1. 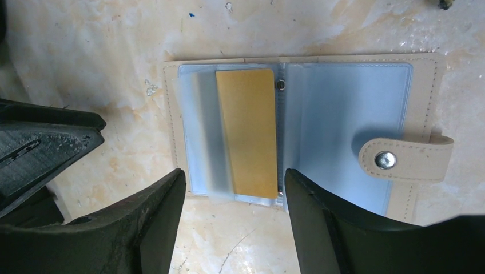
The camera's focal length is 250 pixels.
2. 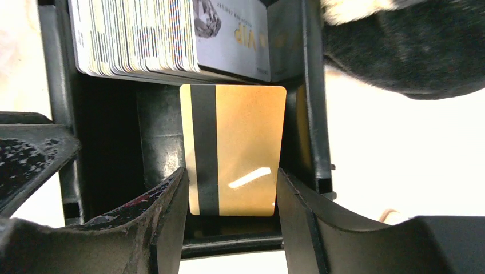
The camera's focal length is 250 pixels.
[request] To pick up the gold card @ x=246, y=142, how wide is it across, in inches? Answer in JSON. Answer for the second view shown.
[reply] {"estimate_in": 2.1}
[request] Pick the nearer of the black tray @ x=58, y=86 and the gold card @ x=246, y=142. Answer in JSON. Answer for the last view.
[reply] {"estimate": "black tray"}
